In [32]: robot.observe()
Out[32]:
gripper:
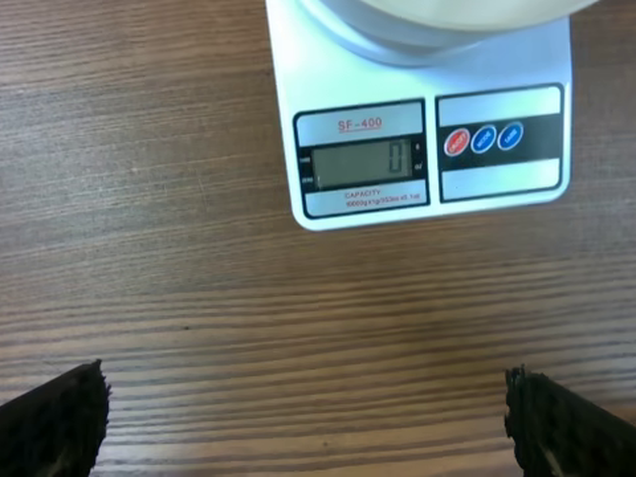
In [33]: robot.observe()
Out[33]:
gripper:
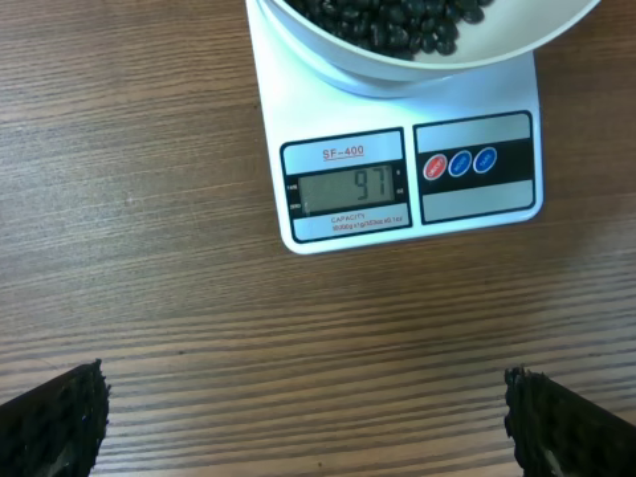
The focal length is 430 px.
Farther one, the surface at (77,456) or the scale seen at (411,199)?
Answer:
the scale seen at (411,199)
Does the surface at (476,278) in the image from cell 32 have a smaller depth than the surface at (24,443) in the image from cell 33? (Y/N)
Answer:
N
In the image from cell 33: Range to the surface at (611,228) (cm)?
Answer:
26.8 centimeters
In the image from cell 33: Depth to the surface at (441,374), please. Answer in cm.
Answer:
26.7 centimeters
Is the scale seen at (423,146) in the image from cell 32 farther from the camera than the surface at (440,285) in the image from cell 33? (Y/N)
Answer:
N
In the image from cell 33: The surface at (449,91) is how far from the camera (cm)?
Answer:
23.4 centimeters
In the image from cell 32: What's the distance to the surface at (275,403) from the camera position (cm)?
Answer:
25.8 centimeters
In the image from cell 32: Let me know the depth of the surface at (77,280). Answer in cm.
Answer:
24.4 centimeters
